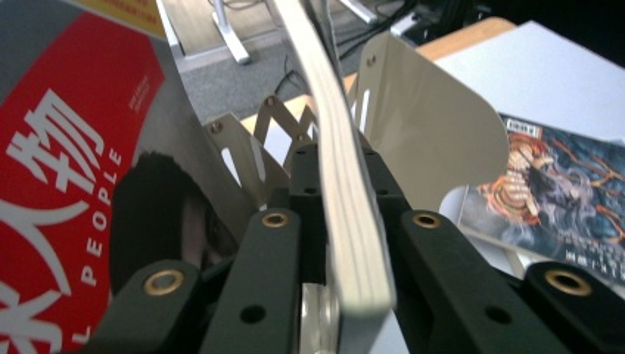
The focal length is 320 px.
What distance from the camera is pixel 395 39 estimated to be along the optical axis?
25.1cm

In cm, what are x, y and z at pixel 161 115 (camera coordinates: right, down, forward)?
(-7.8, -3.2, 16.5)

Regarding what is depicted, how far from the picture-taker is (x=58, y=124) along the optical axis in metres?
0.102

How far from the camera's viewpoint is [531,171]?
34.9cm

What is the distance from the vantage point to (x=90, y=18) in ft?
0.382

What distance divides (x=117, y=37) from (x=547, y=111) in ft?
1.679

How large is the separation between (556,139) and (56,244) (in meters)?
0.465

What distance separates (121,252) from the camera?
0.115 meters

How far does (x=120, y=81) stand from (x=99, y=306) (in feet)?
0.292

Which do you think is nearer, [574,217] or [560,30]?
[574,217]

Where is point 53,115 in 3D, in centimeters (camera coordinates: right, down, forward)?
(-8.2, -1.9, 10.1)

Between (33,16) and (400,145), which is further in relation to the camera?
(400,145)

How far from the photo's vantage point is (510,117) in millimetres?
399

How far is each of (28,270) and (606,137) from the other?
1.845 ft

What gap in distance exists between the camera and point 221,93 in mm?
1480

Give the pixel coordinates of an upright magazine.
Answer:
(347, 183)

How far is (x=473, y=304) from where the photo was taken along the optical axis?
0.166ft

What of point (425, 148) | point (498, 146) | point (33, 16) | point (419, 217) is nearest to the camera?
point (419, 217)
